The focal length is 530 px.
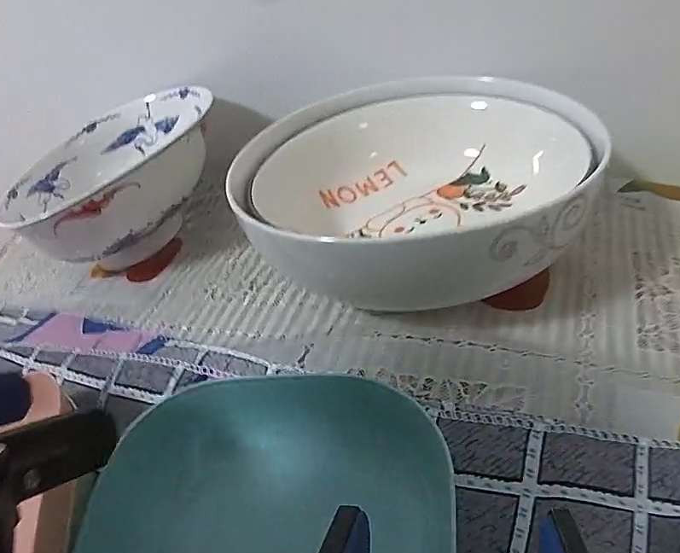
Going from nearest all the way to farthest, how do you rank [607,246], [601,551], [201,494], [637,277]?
[601,551] < [201,494] < [637,277] < [607,246]

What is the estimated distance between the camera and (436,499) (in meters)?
0.162

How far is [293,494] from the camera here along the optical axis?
0.633 ft

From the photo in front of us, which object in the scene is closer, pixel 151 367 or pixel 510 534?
pixel 510 534

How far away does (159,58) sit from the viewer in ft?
1.342

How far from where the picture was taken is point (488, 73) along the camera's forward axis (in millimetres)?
330

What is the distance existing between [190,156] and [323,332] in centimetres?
16.1

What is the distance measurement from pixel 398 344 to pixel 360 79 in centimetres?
22.0

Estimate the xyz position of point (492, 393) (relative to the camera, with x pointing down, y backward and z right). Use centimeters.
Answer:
(4.7, -20.0, 6.1)

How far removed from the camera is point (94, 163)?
42.0 centimetres

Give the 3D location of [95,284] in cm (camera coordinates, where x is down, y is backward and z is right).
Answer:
(-0.2, -36.2, -18.2)

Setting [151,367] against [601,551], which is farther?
[151,367]

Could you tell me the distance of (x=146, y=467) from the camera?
20.3 centimetres

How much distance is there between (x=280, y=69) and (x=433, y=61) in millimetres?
117

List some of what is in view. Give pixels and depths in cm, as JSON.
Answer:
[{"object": "blue-patterned bowl", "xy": [112, 184], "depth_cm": 28.9}, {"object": "lemon bowl", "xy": [410, 193], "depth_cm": 32.4}, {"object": "larger white bowl", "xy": [444, 270], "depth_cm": 20.2}, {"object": "teal plate", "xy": [240, 509], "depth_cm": 19.3}]

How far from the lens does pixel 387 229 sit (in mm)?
296

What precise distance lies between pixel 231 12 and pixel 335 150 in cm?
15.5

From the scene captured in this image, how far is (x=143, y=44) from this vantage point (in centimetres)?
40.5
